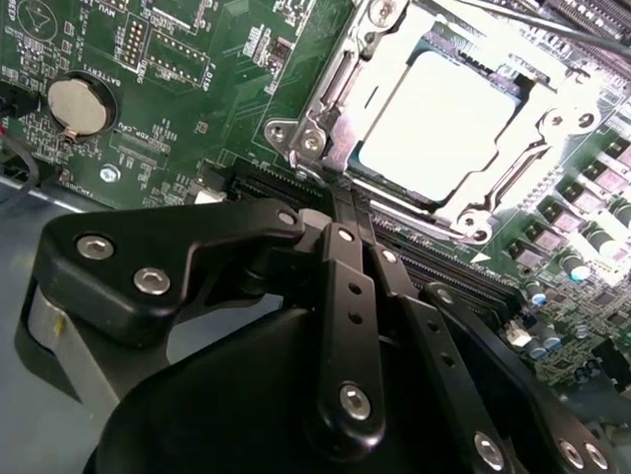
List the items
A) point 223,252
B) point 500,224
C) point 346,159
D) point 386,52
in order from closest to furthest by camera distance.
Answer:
point 223,252, point 386,52, point 346,159, point 500,224

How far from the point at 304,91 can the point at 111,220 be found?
0.273ft

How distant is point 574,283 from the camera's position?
181mm

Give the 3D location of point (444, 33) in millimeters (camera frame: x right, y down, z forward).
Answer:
(40, -63, 121)

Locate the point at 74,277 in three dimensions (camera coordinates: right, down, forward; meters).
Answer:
(-0.040, 0.007, 0.065)

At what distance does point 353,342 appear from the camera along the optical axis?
0.245 ft

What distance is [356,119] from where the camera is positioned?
0.442ft

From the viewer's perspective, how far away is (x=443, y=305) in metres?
0.11

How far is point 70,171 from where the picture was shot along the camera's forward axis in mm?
157

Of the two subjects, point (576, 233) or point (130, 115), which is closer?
point (130, 115)

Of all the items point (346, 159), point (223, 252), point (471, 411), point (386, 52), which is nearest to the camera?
point (471, 411)

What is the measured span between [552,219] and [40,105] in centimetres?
19.8

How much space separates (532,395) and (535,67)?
0.10 m

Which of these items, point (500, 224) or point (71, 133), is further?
point (500, 224)

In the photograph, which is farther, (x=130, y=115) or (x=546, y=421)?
(x=130, y=115)

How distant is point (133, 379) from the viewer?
2.53 inches

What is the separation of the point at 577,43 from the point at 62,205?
194 mm

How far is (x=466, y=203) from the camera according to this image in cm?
15.2

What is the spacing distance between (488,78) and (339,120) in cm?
5.0

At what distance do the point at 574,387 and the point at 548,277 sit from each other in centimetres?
8.8

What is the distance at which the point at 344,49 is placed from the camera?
12.4 cm

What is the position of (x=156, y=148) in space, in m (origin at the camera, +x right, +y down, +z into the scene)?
(-0.061, -0.034, 0.150)

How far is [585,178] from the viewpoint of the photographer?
15.2 centimetres
